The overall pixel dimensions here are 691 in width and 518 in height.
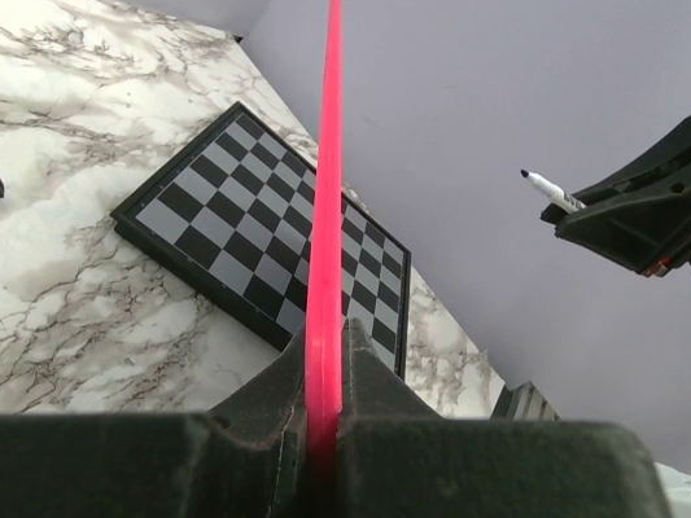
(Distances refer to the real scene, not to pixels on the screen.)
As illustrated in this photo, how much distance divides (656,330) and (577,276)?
12.7 centimetres

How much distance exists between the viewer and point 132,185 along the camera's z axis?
45.9cm

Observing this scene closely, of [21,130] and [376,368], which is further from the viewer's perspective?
[21,130]

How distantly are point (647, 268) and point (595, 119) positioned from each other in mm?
392

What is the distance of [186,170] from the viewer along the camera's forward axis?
1.610 ft

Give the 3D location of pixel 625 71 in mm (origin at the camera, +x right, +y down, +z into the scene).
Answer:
(360, -241, 642)

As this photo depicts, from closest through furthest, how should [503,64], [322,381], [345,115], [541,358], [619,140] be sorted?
1. [322,381]
2. [619,140]
3. [503,64]
4. [541,358]
5. [345,115]

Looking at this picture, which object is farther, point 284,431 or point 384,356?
point 384,356

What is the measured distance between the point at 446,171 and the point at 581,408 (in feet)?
1.35

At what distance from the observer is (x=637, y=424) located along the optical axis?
2.363 ft

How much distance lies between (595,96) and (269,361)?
54.8 centimetres

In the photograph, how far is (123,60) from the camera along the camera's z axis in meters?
0.57

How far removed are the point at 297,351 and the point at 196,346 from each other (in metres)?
0.31

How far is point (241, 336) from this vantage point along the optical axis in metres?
0.44

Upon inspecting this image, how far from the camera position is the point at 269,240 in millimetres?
515

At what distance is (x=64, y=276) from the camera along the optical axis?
1.170 ft

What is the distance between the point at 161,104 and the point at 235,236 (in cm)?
20.3

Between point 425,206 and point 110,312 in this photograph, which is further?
point 425,206

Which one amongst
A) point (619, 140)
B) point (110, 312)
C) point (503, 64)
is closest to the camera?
point (110, 312)

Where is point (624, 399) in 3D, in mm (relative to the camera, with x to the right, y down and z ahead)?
(406, 205, 722)

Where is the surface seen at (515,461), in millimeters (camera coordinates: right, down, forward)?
(11, 13, 33)

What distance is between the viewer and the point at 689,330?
667mm

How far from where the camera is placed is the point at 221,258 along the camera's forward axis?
44.8 centimetres
